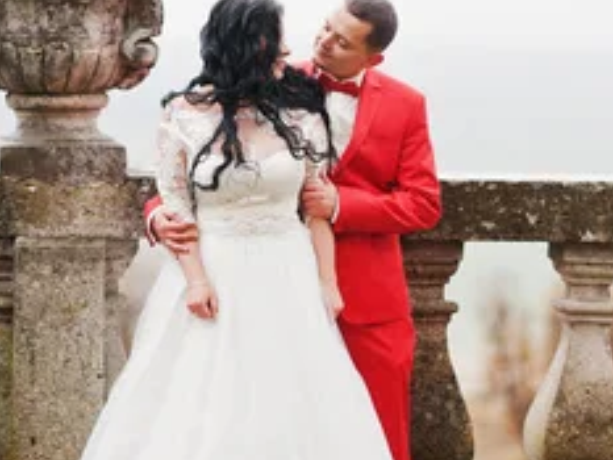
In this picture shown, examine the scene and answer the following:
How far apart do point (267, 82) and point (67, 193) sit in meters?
0.88

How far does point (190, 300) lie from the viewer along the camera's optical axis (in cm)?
596

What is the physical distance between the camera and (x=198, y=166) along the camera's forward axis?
592 centimetres

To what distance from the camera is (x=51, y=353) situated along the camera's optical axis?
6.56 meters

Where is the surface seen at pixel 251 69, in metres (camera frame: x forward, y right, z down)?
(5.90, -0.14, -0.42)

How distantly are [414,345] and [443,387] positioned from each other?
19cm

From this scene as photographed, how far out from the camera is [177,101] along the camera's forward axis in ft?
19.6

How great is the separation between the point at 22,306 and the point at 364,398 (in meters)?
1.09

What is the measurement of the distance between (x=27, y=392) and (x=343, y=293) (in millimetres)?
1005

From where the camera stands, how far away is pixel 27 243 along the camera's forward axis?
6521mm

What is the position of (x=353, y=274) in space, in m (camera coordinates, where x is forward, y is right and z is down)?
(6.21, 0.13, 0.12)

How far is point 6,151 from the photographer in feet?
21.3

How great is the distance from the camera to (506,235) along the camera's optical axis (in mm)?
6566

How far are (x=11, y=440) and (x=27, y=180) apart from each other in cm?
76

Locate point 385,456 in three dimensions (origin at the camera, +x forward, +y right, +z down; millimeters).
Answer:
(6074, 211, 602)

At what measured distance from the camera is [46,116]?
6526 millimetres

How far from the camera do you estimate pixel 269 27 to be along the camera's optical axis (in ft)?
19.4

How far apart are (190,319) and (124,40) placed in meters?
0.91
